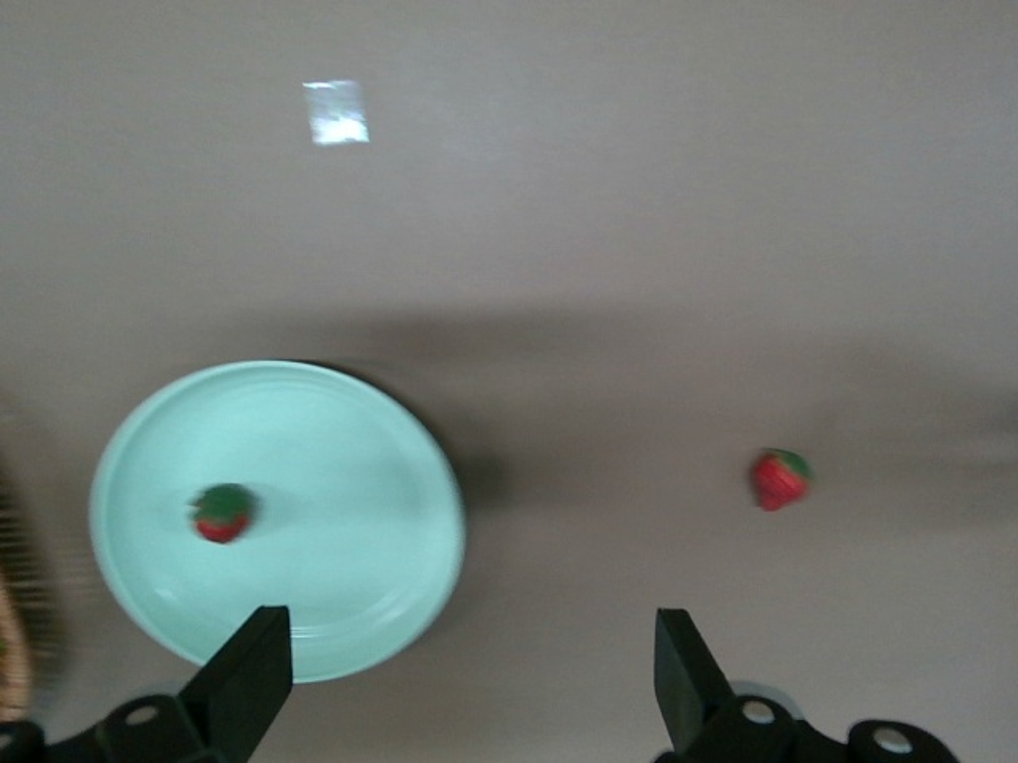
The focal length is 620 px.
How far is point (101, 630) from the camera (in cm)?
37.7
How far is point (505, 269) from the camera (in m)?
0.342
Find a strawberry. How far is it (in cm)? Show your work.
Position in the image: (783, 476)
Edge pixels: (752, 486), (808, 467)
Size in pixels = √((808 - 752)² + (486 - 467)²) = 59 px
Real size ≈ 3.5 cm
Depth = focal length · real size / size in pixels = 620 · 3.5 / 59 = 36.8 cm
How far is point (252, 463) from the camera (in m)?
0.353
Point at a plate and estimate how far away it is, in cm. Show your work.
Position in the image: (352, 541)
Edge pixels: (92, 484), (462, 551)
Size in pixels = √((462 - 92)² + (551 - 484)²) = 376 px
Real size ≈ 20.2 cm
Depth = focal length · real size / size in pixels = 620 · 20.2 / 376 = 33.3 cm
